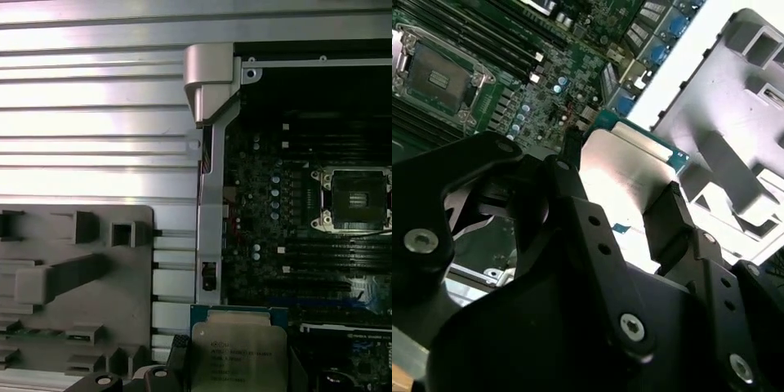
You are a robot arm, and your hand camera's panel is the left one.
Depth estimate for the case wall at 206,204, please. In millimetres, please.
225 millimetres
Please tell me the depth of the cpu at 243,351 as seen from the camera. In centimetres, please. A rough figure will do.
13 centimetres
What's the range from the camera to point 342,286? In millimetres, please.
352 millimetres
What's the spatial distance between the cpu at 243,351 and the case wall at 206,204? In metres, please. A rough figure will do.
0.11 metres
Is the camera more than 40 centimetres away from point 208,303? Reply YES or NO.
NO
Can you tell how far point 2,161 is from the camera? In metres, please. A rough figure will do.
0.43 metres
